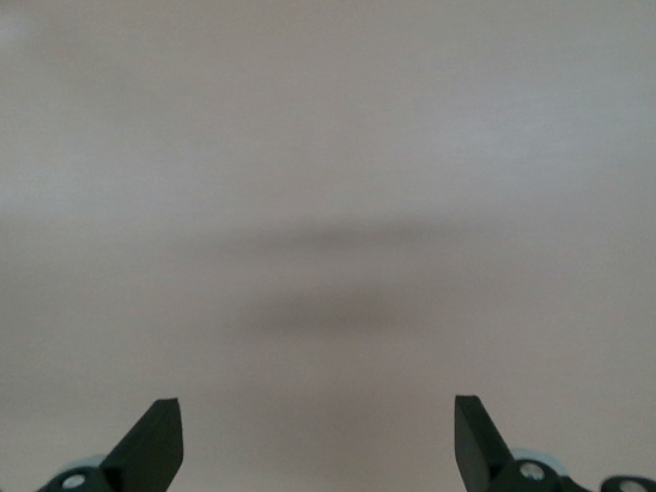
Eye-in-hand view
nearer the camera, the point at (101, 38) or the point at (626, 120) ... The point at (626, 120)
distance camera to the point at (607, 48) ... 0.440 m
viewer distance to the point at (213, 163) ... 0.572 m
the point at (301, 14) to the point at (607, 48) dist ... 0.324 m
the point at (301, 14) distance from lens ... 0.517 m
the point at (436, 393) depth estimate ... 0.539 m
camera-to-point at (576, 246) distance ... 0.475 m
